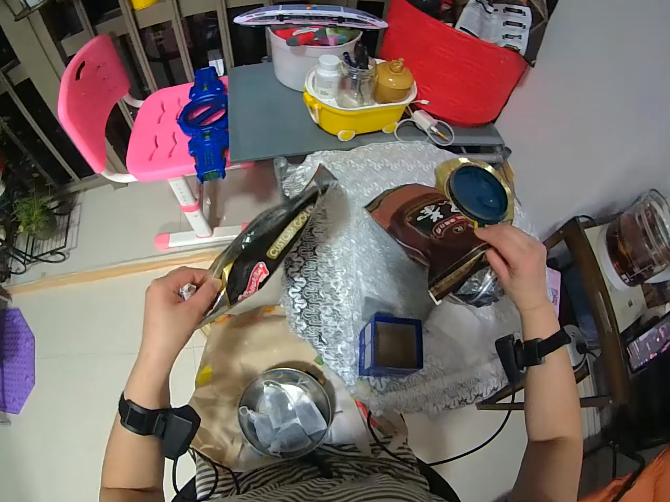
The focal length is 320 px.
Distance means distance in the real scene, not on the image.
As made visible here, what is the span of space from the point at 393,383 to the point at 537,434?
0.813ft

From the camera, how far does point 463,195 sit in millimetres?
614

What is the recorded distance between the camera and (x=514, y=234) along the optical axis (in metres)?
0.369

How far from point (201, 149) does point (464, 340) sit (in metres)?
0.670

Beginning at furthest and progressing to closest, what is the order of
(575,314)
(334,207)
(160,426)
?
(575,314)
(334,207)
(160,426)

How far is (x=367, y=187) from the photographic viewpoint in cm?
64.3

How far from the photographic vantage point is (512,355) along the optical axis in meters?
0.389

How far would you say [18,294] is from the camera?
909 millimetres

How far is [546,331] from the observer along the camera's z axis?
0.345 metres

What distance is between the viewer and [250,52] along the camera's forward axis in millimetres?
1654

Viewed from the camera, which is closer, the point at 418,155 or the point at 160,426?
the point at 160,426

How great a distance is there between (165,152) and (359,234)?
0.548m

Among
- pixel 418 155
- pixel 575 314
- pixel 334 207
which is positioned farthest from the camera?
pixel 575 314

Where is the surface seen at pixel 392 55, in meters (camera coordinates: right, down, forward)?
(0.155, -0.491, 0.690)

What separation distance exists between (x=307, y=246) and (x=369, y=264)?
0.116m

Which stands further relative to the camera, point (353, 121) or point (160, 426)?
point (353, 121)

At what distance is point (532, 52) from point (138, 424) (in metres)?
0.928

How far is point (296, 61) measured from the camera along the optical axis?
2.194 ft

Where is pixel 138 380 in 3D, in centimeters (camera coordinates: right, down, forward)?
(-20.5, 13.7, 27.1)

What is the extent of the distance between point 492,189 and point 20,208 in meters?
1.554

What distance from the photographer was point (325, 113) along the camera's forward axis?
64.3 centimetres

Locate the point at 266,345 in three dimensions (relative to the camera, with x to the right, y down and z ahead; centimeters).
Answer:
(-11.8, 16.8, 54.0)

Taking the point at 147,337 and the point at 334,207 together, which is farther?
the point at 334,207
